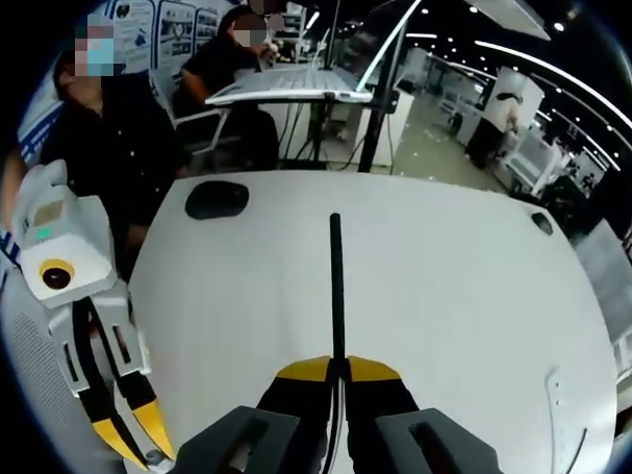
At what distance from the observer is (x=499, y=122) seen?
1.900 meters

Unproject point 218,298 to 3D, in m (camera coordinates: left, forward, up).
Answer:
(0.104, 0.211, -0.063)

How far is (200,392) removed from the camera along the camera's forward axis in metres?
0.144

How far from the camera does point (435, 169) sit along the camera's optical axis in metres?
2.162

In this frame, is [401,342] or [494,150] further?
[494,150]

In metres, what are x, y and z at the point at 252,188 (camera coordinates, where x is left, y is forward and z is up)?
(0.101, 0.337, 0.078)

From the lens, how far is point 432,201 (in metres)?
0.366

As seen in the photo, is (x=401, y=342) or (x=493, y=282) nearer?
(x=401, y=342)

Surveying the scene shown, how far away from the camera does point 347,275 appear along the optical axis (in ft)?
0.804

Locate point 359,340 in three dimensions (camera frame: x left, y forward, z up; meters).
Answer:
(-0.042, 0.196, -0.100)

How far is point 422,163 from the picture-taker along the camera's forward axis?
2.217 m

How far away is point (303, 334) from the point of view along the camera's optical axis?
0.196 metres

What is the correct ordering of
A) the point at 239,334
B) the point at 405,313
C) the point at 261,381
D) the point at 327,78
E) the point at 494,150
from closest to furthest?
1. the point at 261,381
2. the point at 239,334
3. the point at 405,313
4. the point at 327,78
5. the point at 494,150

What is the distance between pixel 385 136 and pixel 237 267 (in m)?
1.841

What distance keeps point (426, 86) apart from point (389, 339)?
17.873 feet

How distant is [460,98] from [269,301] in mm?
4752

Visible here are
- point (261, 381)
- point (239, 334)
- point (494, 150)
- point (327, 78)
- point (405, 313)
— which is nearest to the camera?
point (261, 381)

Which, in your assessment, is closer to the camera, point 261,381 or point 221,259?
point 261,381

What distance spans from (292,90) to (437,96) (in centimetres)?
496.4

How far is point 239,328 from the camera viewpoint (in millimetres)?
193

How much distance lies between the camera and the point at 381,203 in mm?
341

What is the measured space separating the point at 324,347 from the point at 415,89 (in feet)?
17.548

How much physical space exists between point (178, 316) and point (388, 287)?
23.7 cm
